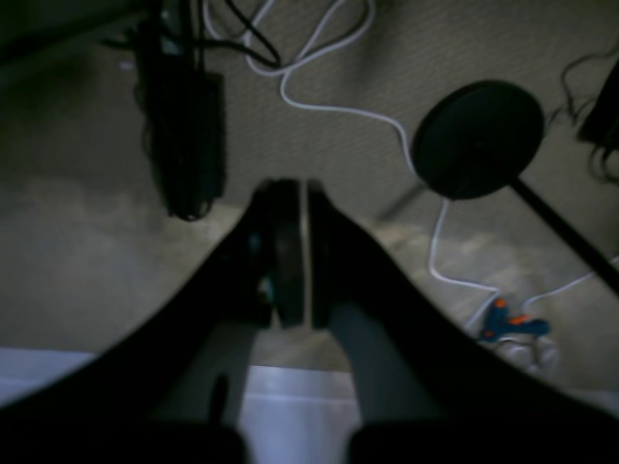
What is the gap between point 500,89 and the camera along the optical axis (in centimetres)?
54.3

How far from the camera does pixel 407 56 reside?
521 millimetres

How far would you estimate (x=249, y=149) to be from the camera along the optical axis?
0.591 meters

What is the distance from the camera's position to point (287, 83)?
1.747ft

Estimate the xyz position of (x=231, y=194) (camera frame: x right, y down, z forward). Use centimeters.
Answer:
(-14.2, -6.8, 64.1)

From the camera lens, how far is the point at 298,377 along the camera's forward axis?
111.5 cm

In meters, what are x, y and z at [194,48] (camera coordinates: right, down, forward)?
(-0.156, -0.248, 0.474)

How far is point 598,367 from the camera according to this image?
1.092m

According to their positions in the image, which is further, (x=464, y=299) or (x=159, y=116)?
(x=464, y=299)

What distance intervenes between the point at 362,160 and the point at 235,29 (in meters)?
0.283

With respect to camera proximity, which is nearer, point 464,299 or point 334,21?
point 334,21

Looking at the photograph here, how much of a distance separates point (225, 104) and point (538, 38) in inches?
18.53

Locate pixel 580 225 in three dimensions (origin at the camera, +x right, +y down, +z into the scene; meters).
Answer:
(0.559, -0.014, 0.737)

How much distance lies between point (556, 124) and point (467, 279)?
0.369 meters

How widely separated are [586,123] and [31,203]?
987 mm

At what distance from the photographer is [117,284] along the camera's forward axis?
30.38 inches

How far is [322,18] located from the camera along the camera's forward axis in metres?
0.485

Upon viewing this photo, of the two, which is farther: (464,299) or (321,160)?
(464,299)

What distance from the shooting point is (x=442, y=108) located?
1.827 feet

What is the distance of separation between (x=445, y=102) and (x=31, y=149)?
0.688 meters

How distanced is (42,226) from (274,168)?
473 mm
